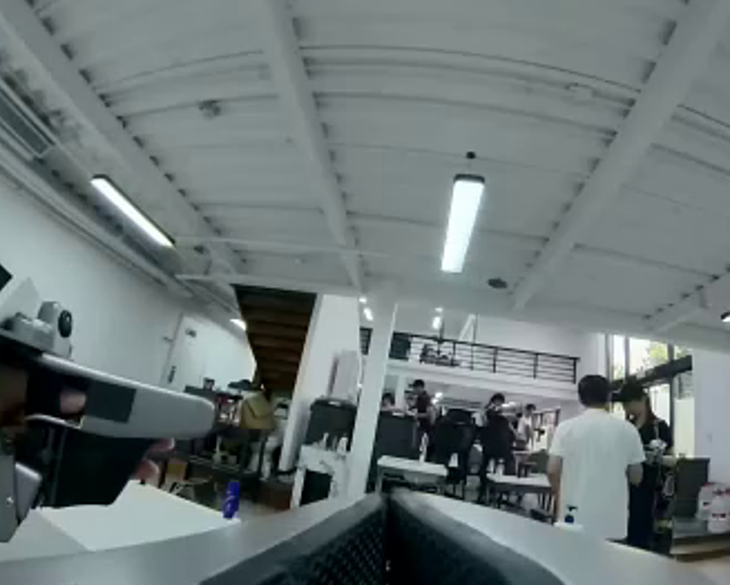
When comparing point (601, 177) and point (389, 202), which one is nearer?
point (601, 177)

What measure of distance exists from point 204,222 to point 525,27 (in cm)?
394.9

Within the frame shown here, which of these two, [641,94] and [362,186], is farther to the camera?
[362,186]

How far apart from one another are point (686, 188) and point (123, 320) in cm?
708.4

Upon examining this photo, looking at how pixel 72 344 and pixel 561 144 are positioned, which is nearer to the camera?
pixel 561 144

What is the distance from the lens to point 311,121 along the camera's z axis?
7.403 ft

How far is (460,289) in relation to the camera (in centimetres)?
454.2

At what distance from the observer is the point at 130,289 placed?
16.193 ft

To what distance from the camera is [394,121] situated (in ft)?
7.42

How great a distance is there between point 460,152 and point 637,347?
314.23 inches

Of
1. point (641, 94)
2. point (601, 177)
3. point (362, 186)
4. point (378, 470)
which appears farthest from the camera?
point (378, 470)

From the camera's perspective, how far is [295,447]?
4.22 metres

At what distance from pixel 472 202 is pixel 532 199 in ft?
2.47

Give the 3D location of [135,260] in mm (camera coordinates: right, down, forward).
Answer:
(-3463, -534, 4601)

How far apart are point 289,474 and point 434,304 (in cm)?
301.3

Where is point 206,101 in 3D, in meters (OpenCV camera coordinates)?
(-1.226, -1.484, 2.341)

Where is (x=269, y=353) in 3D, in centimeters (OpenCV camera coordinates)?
(-180.2, 113.1, 612.7)

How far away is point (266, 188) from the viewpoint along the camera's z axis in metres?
3.29

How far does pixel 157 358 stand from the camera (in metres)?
5.56

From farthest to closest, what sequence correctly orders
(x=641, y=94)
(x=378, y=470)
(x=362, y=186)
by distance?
(x=378, y=470)
(x=362, y=186)
(x=641, y=94)

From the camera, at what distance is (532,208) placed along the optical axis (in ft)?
8.94

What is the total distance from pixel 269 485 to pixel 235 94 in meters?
4.16

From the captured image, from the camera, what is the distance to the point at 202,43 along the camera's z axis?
1866 mm
